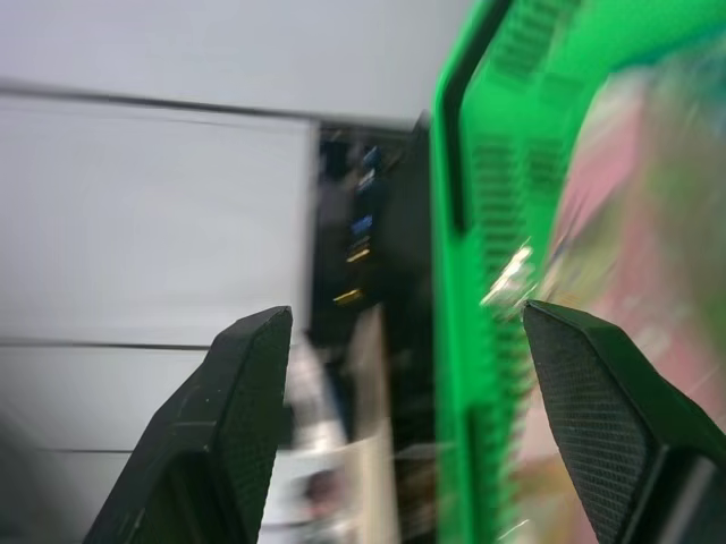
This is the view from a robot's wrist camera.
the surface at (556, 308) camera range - 97 mm
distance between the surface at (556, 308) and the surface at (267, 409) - 64 mm
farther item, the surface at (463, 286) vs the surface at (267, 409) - The surface at (463, 286)
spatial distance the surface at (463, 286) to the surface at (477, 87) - 162 mm
